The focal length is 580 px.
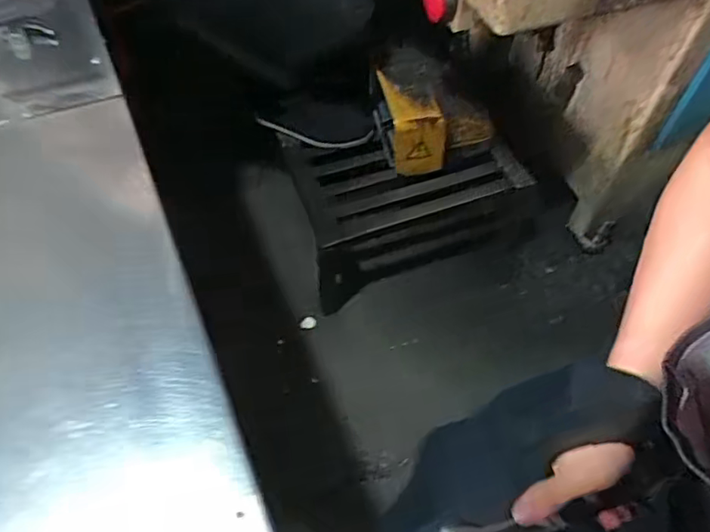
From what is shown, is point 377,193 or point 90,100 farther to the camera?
point 377,193

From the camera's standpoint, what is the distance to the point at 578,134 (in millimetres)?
1259

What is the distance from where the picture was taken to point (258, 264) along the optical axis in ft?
4.48

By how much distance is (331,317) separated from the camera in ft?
4.19

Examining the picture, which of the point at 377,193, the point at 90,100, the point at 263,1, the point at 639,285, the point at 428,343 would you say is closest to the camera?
the point at 639,285

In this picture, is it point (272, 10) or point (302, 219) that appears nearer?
point (272, 10)

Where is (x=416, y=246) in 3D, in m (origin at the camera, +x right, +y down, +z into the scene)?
(0.147, -0.046, 1.372)

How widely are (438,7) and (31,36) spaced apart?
59.6cm

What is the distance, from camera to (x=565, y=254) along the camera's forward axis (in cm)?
137.6

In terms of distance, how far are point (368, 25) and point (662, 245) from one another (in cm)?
89.8

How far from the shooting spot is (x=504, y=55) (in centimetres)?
129.2

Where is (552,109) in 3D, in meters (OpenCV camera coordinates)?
(0.441, -0.348, 1.288)

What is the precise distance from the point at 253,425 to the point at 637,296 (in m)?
0.90

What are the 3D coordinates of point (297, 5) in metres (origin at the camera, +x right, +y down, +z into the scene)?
(-0.111, -0.499, 1.104)

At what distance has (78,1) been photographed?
76.2 centimetres

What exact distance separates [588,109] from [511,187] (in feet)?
0.78

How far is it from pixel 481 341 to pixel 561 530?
36.13 inches

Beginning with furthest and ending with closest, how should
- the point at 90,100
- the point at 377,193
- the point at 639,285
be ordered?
the point at 377,193 > the point at 90,100 > the point at 639,285

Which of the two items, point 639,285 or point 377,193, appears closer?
point 639,285

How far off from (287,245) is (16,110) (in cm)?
81.7

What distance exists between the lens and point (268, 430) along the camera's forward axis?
3.946 ft

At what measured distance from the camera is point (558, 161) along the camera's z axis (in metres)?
1.29

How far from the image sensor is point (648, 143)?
1124 millimetres
